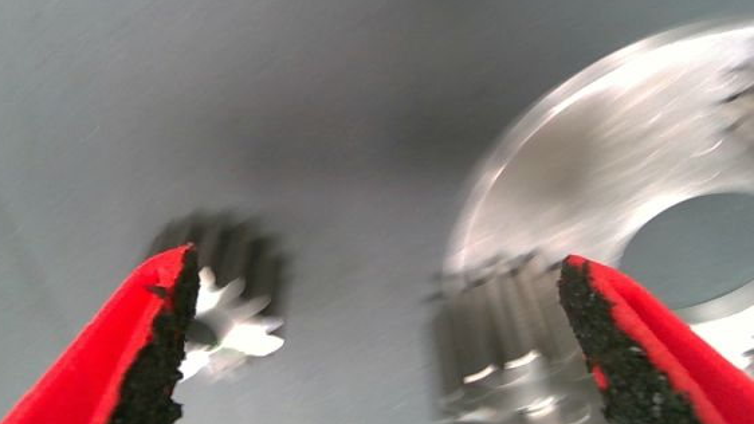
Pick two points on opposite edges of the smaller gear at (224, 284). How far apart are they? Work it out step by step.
True size ≈ 4.1 cm
Edge pixels: (207, 215), (244, 362)
Apparent size = sqrt((244 - 207)^2 + (362 - 215)^2) = 152 px
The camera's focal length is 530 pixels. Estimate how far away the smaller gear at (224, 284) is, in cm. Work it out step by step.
Distance = focal length * true size / apparent size = 530 * 4.1 / 152 = 14.3 cm
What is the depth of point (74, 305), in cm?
16.6
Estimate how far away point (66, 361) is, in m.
0.065
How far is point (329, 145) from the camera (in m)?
0.133
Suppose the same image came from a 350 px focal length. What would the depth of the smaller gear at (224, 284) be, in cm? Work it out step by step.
Distance = focal length * true size / apparent size = 350 * 4.1 / 152 = 9.4 cm
